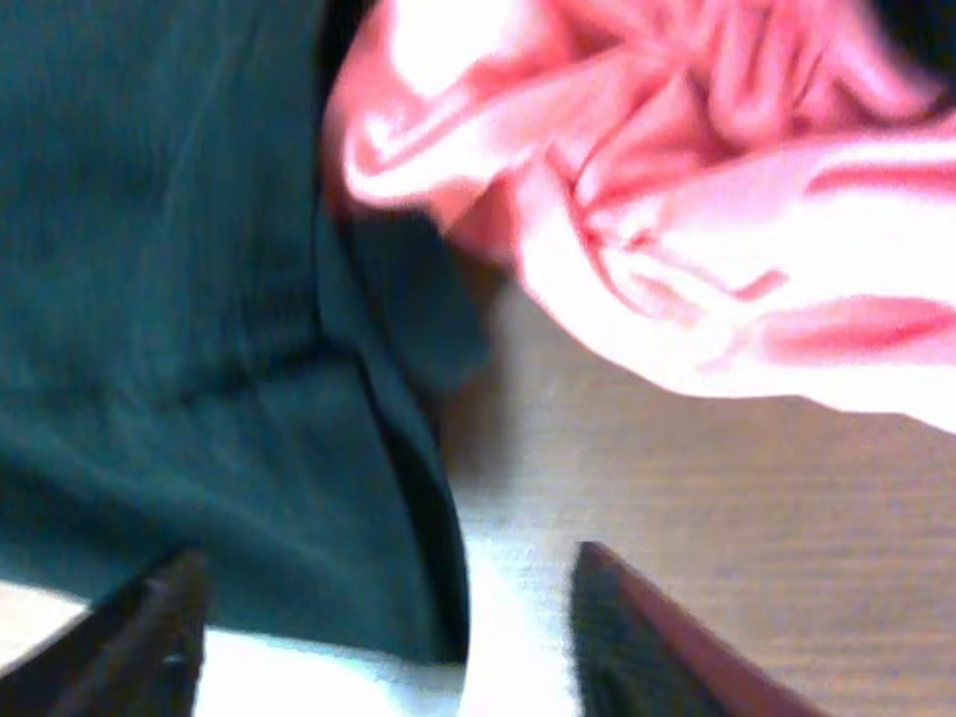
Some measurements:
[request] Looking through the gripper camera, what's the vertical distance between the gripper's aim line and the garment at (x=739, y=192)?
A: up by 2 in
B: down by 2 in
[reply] A: up by 2 in
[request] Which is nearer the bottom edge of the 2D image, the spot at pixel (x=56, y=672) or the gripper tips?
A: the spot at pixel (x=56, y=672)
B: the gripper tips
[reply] A: the spot at pixel (x=56, y=672)
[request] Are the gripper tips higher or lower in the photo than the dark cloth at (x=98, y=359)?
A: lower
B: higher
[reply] A: lower
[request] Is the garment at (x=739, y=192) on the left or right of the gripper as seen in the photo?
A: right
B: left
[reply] A: right
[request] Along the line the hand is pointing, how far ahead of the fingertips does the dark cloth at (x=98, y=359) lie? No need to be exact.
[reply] 4 in
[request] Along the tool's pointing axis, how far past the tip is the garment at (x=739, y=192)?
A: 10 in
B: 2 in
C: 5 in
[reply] B: 2 in
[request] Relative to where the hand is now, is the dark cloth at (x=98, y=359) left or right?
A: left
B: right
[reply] A: left
